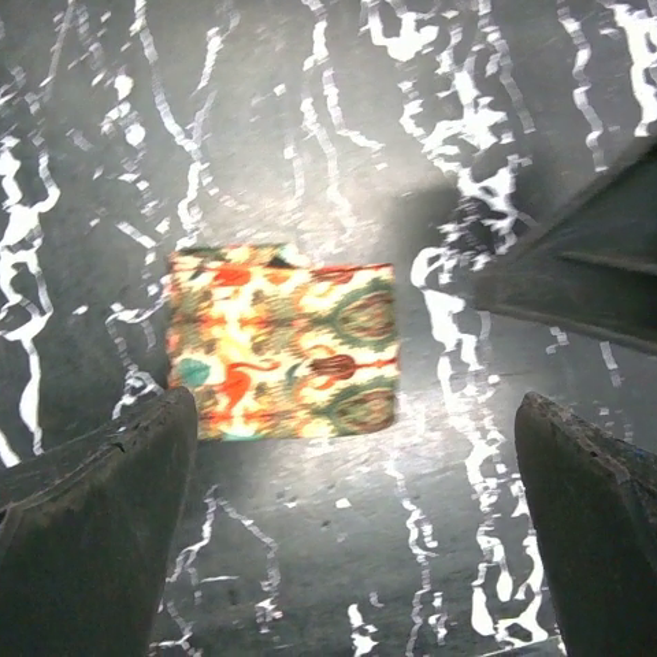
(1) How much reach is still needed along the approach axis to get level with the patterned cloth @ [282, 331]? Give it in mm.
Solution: 61 mm ahead.
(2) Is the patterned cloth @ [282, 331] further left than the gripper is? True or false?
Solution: true
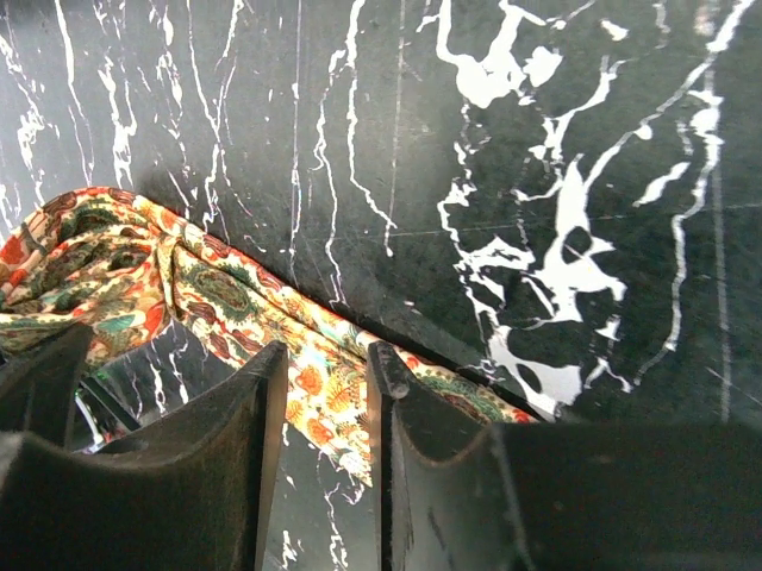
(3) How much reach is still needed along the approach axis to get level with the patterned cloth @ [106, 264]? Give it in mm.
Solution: 84 mm ahead.
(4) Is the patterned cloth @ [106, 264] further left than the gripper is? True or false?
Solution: true
